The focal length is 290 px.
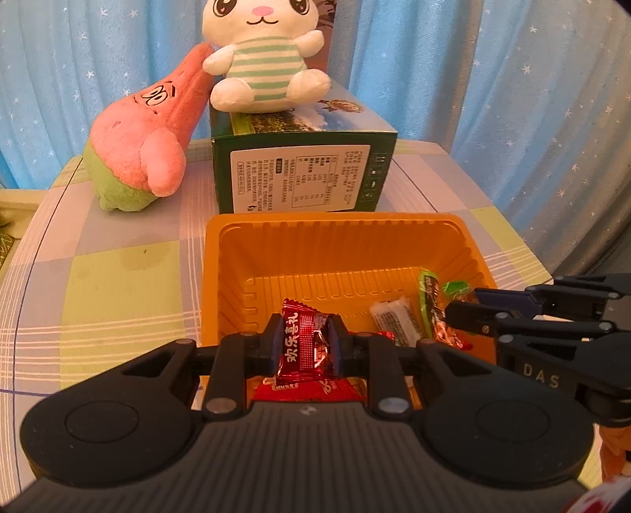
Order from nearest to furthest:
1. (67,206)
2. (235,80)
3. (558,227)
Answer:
(235,80), (67,206), (558,227)

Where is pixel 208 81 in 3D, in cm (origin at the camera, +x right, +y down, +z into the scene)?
(-12.9, -22.0, 32.4)

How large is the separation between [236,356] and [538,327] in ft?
0.440

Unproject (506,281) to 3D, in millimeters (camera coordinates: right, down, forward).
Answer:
(280, 45, 347)

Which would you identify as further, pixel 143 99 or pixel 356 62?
pixel 356 62

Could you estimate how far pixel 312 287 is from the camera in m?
0.303

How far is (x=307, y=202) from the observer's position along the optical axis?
340 mm

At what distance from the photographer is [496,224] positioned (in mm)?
429

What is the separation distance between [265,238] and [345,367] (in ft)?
0.620

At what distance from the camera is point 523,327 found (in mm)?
113

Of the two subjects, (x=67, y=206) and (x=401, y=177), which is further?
(x=401, y=177)

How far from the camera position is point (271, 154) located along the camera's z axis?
0.920 feet

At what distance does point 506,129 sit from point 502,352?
2.389 feet

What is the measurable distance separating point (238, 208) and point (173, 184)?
0.251 ft

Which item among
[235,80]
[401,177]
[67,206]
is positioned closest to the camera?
[235,80]

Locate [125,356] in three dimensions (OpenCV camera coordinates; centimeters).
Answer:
(-17.2, 10.1, 22.6)

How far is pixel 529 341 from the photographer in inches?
3.95

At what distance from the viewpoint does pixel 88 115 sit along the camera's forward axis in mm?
551

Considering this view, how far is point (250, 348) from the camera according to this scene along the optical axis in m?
0.098

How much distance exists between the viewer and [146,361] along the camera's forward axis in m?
0.076

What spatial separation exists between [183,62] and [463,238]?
0.411m

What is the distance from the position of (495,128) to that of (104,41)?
956mm

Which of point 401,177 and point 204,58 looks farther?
point 401,177
